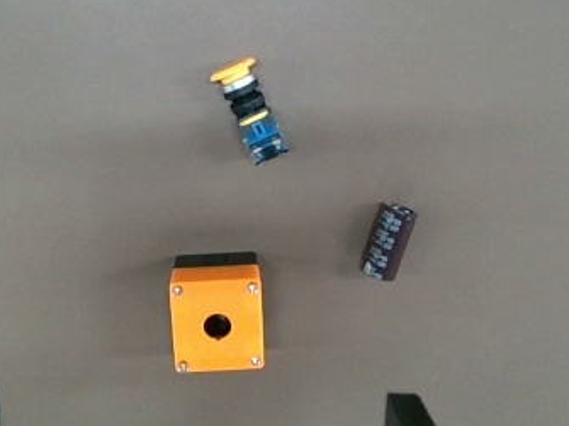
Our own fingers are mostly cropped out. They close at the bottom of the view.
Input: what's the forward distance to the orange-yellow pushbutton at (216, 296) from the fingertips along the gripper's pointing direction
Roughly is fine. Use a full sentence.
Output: The axial distance from the jaws to the orange-yellow pushbutton at (216, 296) is 14 in.
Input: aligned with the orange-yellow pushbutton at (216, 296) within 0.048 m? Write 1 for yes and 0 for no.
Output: 0
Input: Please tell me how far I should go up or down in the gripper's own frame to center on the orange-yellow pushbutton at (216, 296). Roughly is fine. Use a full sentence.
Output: The TCP, moving up or down in the end effector's frame to center on the orange-yellow pushbutton at (216, 296), needs to go 3 in down.
